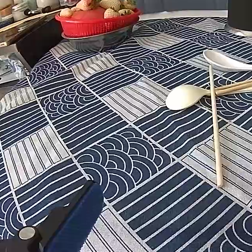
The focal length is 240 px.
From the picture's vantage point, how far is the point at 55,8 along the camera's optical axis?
0.65m

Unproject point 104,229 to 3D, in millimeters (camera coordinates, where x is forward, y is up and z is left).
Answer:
(172, -77, 20)

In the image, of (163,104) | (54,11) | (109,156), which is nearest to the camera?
(109,156)

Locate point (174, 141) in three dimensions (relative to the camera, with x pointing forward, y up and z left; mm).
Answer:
(231, -15, -46)

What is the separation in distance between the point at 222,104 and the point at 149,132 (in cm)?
9.2

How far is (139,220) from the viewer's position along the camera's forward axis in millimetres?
172

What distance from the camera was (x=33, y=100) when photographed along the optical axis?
1.154 feet

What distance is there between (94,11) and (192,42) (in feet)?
0.64

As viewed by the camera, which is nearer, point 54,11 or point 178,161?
point 178,161

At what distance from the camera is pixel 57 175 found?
0.738 ft

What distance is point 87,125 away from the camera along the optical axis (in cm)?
27.9

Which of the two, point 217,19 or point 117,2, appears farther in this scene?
point 217,19

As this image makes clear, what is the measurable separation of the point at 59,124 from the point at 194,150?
0.17 m

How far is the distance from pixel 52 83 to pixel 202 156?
26.8 centimetres

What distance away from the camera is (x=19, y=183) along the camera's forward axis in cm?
22.6

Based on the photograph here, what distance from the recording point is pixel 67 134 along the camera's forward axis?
0.27 metres

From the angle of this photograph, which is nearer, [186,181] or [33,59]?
[186,181]

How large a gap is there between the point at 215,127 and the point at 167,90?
10.0 centimetres

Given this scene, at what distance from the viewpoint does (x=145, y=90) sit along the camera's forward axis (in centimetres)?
31.1

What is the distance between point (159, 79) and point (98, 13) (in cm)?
19.1

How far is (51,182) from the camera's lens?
0.722 ft

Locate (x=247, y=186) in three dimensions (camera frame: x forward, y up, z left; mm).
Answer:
(170, -50, -93)

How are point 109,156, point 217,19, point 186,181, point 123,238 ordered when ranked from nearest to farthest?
point 123,238
point 186,181
point 109,156
point 217,19
